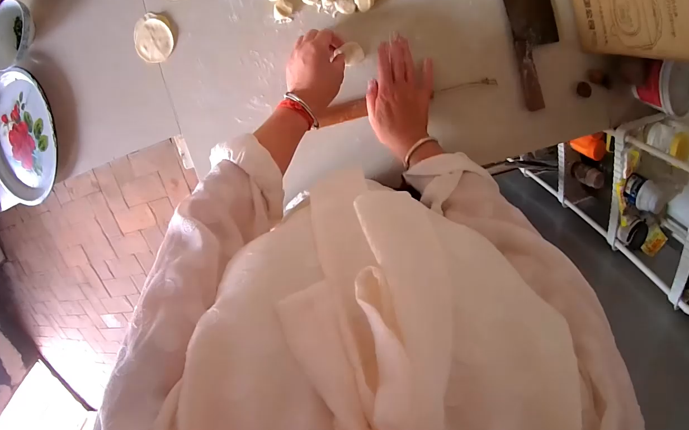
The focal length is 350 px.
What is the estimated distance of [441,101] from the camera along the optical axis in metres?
0.49

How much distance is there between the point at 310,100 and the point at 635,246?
75.9 cm

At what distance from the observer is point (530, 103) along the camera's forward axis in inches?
19.78

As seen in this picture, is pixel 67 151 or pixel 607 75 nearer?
pixel 607 75

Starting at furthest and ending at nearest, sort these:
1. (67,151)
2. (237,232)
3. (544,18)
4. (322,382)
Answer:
(67,151)
(544,18)
(237,232)
(322,382)

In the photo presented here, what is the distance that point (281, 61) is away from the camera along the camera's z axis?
1.578 ft

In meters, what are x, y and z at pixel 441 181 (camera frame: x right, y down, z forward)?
(0.121, -0.040, 0.415)

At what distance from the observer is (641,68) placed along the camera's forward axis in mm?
422

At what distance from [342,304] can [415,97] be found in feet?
1.21

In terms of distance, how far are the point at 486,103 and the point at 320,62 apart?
0.913 feet

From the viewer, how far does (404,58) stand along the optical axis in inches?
17.96

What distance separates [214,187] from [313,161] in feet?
0.77

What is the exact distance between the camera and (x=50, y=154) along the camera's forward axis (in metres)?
0.53

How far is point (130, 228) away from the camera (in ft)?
4.60

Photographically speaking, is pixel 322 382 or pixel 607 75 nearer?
pixel 322 382

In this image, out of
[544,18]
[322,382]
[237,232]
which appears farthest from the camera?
[544,18]

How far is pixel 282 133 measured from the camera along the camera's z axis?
0.40m

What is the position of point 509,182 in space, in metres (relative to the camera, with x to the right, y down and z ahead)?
(0.654, -0.116, 1.252)

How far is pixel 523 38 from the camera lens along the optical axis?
452 mm

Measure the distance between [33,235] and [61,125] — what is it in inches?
67.27

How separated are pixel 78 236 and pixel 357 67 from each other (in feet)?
5.96

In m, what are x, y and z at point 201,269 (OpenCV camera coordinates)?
(-0.120, 0.049, 0.271)
